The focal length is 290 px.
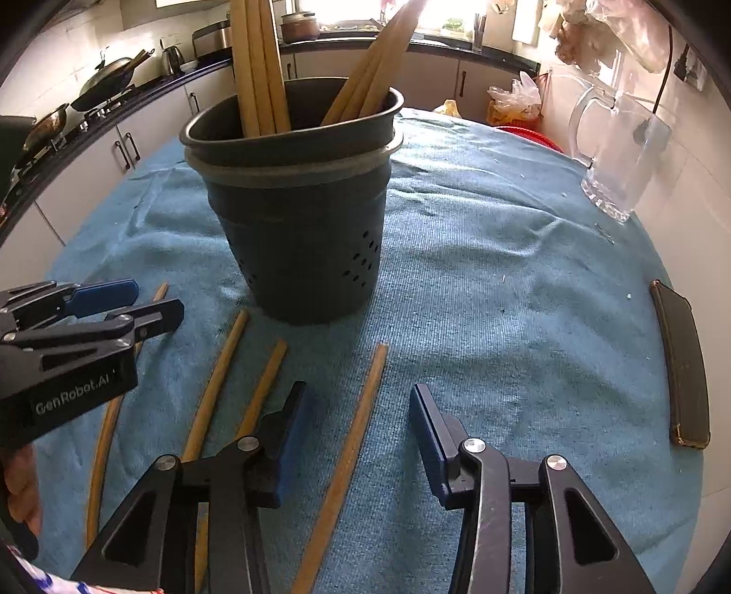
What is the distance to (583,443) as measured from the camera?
105 mm

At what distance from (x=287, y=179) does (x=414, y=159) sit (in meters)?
0.214

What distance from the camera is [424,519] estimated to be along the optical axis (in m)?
0.091

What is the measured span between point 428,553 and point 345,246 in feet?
0.438

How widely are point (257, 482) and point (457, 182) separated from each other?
0.252 m

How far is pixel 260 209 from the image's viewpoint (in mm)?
83

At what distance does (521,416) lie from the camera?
117 mm

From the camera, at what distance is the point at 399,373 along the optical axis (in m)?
0.131

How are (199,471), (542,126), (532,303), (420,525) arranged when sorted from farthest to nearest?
(542,126) → (532,303) → (420,525) → (199,471)

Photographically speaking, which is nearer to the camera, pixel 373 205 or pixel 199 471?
pixel 199 471

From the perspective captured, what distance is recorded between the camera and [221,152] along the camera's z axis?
0.065 metres

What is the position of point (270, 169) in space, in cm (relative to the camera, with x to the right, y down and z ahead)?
(-2.6, -3.6, 7.0)

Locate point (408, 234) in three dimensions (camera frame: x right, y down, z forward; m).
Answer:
(0.028, -0.042, 0.185)

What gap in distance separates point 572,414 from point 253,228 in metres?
0.176

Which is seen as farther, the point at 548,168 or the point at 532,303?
the point at 548,168

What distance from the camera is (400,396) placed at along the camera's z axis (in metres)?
0.125

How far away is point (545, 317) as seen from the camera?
15.0 cm

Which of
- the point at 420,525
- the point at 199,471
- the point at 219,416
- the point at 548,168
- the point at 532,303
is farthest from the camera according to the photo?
the point at 548,168

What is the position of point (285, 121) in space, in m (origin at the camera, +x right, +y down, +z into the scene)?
(-0.035, -0.078, 0.105)

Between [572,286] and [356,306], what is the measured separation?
15.5cm

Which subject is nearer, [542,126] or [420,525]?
[420,525]

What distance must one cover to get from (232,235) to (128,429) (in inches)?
4.86

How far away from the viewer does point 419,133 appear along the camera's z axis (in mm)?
292
